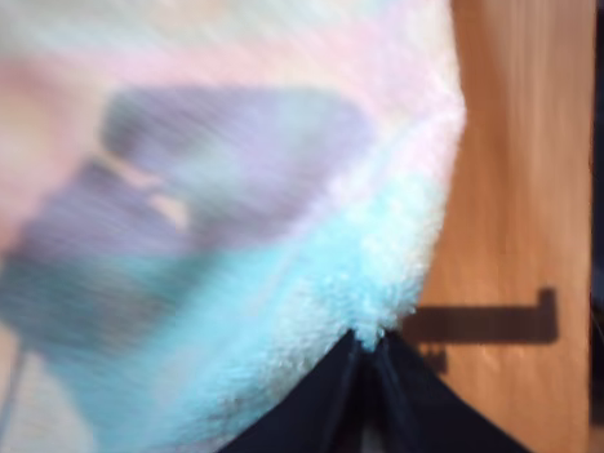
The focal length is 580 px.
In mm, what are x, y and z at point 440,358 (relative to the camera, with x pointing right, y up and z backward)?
(50, -48, -210)

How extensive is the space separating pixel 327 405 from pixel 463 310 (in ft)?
0.41

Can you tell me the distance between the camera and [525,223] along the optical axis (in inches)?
8.07

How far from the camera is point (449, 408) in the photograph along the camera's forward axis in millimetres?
92

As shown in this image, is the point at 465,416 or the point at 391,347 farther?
the point at 391,347

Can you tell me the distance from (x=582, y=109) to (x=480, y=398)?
0.11 metres

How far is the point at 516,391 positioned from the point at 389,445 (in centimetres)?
11.3

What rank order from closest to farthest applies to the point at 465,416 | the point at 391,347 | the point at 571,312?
the point at 465,416 < the point at 391,347 < the point at 571,312

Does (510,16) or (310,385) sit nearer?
(310,385)

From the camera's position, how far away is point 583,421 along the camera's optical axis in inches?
7.96

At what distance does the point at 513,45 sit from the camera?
0.21 m

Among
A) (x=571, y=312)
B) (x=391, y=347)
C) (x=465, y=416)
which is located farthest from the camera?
(x=571, y=312)

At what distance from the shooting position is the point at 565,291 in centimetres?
20.3

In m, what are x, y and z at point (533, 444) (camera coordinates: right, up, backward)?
(0.083, -0.078, -0.205)

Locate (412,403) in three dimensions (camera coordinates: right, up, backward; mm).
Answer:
(18, -29, -94)

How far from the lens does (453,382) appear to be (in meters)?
0.21

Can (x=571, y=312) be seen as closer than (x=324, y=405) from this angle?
No

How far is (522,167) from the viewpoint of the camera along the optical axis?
205 millimetres

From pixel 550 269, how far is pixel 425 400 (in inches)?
5.09

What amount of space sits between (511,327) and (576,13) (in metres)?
0.12

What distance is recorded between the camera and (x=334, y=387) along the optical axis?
102mm

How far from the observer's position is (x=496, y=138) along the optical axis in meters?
0.21
